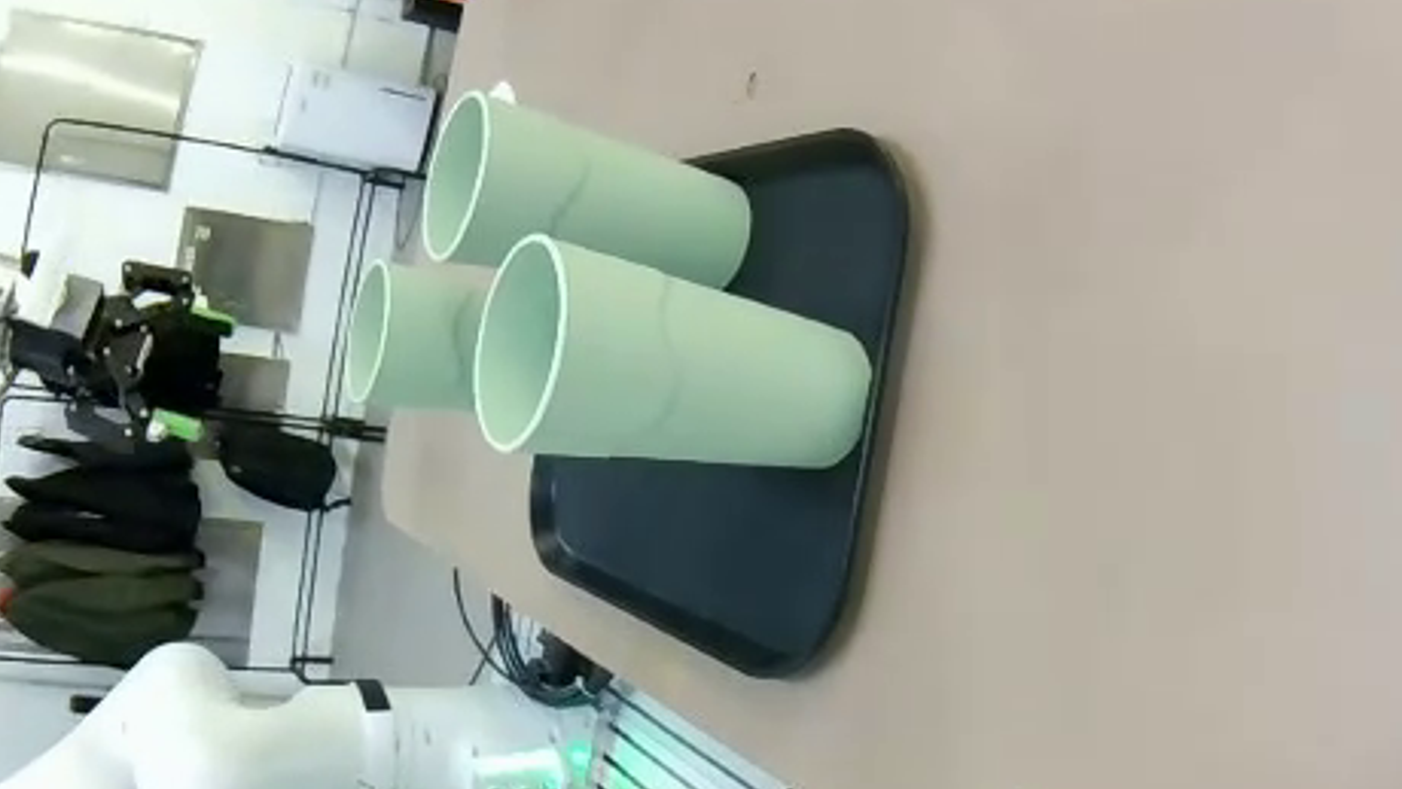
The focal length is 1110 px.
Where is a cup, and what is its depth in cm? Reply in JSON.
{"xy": [608, 360], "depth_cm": 40.5}
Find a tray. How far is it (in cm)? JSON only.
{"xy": [736, 559], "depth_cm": 56.5}
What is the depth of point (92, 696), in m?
3.98
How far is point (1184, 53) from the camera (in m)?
0.35
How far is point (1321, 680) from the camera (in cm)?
29.2
